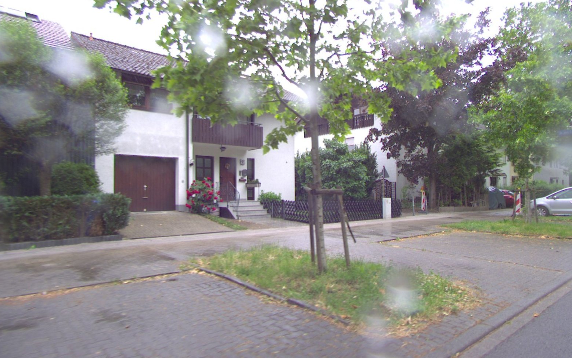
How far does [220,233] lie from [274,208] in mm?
5601

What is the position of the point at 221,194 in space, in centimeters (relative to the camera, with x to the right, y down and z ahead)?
(-313, 74, 1785)

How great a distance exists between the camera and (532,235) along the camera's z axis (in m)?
11.4

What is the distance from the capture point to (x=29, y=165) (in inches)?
471

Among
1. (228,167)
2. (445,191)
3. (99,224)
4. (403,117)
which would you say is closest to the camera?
(99,224)

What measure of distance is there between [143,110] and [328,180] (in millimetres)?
8456

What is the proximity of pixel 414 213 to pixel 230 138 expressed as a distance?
1077cm

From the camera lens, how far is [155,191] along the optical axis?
1482cm

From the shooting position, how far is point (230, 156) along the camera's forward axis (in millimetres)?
18191

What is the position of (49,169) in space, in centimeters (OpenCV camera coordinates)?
(-668, -25, 1041)

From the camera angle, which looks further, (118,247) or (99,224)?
(99,224)

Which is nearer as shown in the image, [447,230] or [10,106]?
[10,106]

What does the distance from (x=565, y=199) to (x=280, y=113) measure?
58.5 feet

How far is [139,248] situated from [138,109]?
735cm

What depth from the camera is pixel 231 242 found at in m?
9.37

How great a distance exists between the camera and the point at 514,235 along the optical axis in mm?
11406

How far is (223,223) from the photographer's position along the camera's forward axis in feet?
43.6

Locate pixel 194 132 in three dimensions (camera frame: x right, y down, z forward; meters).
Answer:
(-3.85, -1.89, 15.50)

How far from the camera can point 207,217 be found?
14.2 m

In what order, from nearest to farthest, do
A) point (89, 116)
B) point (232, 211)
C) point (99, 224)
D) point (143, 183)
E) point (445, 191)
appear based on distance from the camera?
point (99, 224) < point (89, 116) < point (143, 183) < point (232, 211) < point (445, 191)

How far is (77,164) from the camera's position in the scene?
11.7 meters

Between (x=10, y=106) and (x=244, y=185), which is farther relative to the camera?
(x=244, y=185)

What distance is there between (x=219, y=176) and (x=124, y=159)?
4758 millimetres
